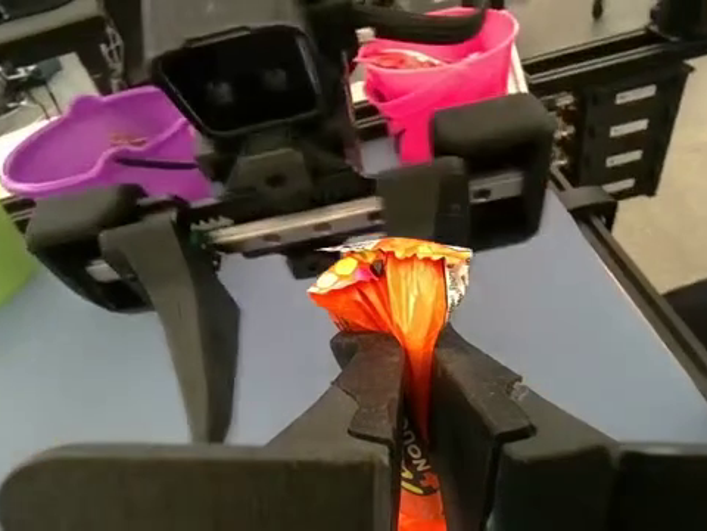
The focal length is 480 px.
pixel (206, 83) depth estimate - 14.3 cm
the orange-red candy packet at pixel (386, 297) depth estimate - 10.0 cm
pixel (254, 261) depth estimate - 44.2 cm
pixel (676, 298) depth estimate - 57.1 cm
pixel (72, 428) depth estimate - 35.1 cm
